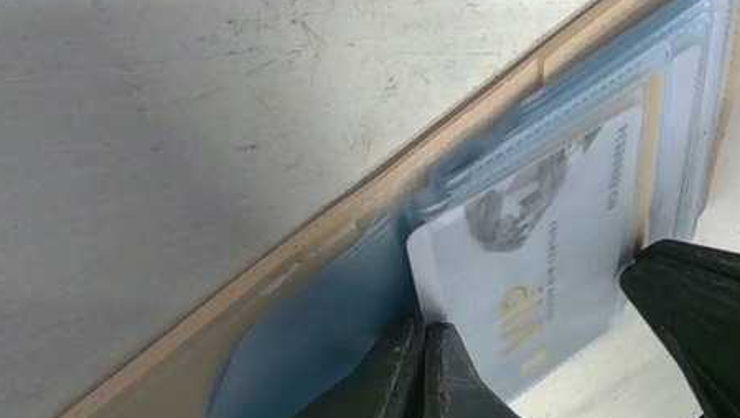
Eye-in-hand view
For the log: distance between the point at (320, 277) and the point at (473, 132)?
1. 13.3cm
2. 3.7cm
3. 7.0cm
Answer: 2.
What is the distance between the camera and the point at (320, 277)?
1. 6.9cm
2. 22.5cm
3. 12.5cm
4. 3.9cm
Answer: 3.
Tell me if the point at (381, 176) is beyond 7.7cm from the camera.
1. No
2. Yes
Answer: 2.
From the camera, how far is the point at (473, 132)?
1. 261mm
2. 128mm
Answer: 2.
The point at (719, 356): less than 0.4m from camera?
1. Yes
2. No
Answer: 1.
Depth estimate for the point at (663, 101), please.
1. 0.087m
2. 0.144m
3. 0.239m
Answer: 2.
